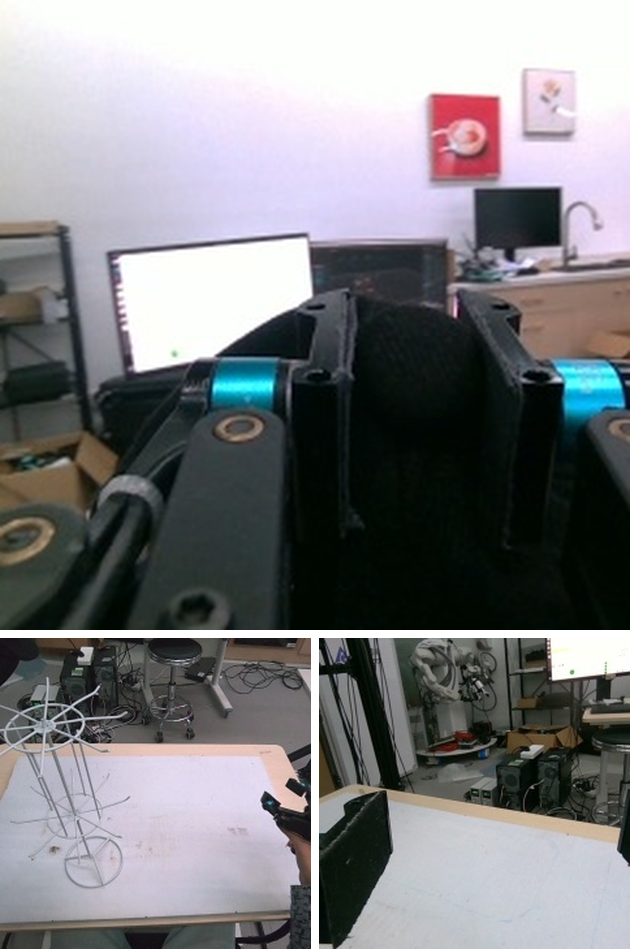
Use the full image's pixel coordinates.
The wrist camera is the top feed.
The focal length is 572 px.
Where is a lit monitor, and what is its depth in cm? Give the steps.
Position in the image: (211, 298)
Edge pixels: (116, 312), (310, 294)
Span in pixels = √((310 - 116)² + (312 - 294)²) = 195 px
True span ≈ 58.1 cm
Distance from the camera = focal length × true span / span in pixels = 572 × 58.1 / 195 = 170.4 cm
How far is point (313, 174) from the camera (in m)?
3.106
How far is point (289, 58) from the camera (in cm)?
298.7
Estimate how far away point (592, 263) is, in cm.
355.5
